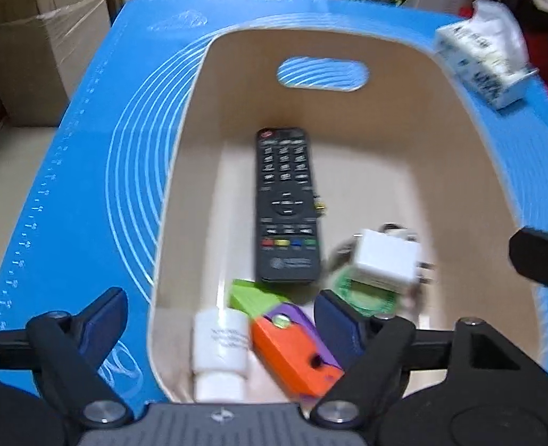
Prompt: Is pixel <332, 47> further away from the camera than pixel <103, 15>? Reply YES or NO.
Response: NO

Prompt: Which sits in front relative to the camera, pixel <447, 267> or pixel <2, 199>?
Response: pixel <447, 267>

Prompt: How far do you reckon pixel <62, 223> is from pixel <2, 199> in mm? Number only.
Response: 754

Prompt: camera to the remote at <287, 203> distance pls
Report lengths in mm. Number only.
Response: 320

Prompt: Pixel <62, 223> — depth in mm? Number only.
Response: 322

